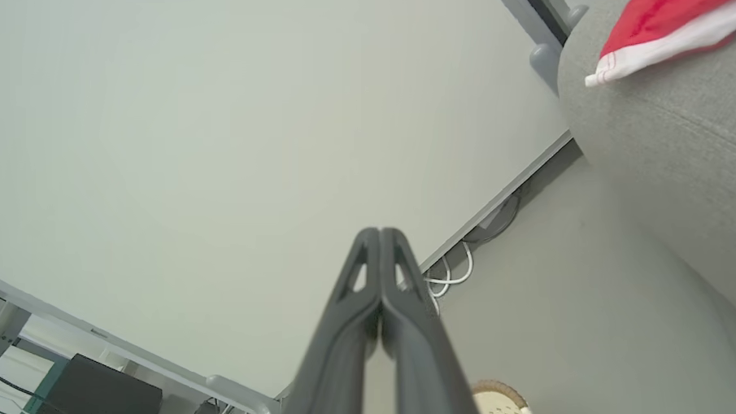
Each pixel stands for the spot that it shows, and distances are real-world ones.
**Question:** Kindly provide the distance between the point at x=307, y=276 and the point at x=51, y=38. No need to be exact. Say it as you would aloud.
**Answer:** Five hundred fifty-five millimetres

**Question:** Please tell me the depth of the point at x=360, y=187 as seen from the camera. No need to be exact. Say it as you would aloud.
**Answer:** Seven hundred twenty-five millimetres

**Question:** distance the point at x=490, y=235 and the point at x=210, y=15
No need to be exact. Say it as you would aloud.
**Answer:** Six hundred thirty-seven millimetres

